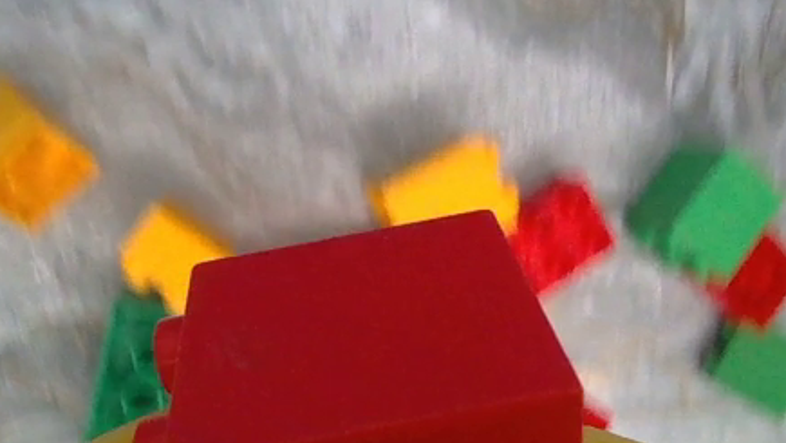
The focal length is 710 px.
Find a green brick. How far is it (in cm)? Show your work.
Location: (707, 207)
Endpoints: (667, 259), (743, 158)
Size in pixels = sqrt((743 - 667)^2 + (259 - 158)^2) = 126 px
True size: about 4.5 cm
Depth = focal length * true size / size in pixels = 710 * 4.5 / 126 = 25.4 cm
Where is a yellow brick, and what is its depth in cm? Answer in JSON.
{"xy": [0, 152], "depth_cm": 20.6}
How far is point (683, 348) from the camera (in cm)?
29.4
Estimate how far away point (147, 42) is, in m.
0.240
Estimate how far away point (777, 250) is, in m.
0.272
